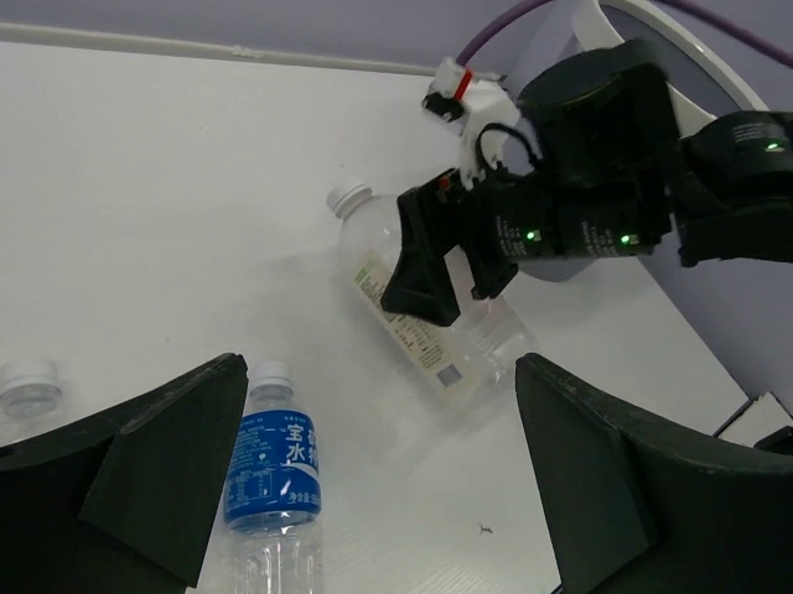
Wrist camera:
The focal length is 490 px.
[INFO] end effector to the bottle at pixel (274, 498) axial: 1.7 cm.
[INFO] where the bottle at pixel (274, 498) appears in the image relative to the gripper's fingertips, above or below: Below.
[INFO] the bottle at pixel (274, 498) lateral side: Left.
